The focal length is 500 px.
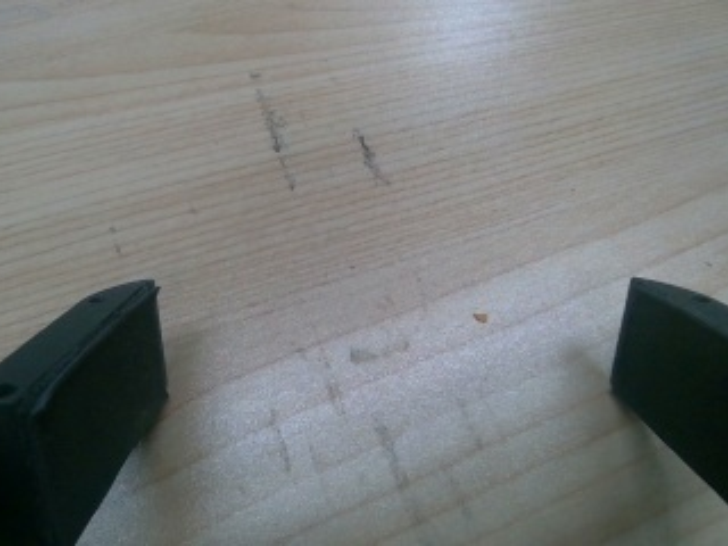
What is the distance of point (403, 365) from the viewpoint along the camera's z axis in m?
0.10

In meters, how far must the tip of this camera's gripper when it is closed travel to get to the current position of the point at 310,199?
0.03

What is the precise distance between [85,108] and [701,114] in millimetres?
166

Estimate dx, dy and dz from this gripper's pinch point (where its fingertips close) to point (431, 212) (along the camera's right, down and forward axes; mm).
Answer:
(12, -22, 5)

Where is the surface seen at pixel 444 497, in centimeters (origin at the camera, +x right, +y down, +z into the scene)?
(1.5, 4.1, 9.0)

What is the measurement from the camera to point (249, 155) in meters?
0.12

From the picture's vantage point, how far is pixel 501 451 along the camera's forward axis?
9.4 centimetres

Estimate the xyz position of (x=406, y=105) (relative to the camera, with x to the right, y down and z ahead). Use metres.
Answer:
(0.011, -0.045, 0.134)

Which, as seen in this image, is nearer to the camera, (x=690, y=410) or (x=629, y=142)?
(x=690, y=410)

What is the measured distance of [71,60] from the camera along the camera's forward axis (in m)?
0.14

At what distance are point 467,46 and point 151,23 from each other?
0.10 metres

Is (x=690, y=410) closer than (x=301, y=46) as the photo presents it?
Yes

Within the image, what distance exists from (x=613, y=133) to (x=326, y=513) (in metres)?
0.12

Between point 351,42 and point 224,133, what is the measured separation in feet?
0.16

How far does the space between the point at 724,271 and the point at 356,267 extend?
0.272ft

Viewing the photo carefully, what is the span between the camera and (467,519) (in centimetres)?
8.9

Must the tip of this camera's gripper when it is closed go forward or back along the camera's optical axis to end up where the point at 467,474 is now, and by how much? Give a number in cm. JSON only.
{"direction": "back", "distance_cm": 2.2}

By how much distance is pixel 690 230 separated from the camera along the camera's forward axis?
0.12m

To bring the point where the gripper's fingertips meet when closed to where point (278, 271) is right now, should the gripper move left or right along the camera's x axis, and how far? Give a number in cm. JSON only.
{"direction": "left", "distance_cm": 2.3}

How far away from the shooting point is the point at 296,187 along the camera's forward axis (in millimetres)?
120

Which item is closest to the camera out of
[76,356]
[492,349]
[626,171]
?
[76,356]

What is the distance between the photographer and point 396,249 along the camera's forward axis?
11.4 centimetres

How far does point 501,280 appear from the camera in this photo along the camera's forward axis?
11.1 centimetres

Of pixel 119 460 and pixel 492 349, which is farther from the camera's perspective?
pixel 492 349

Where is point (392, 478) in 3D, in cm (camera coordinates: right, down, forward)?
(0.5, 3.8, 9.1)

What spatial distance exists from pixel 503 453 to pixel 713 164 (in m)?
0.09

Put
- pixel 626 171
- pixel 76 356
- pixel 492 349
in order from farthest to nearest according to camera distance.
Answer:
1. pixel 626 171
2. pixel 492 349
3. pixel 76 356
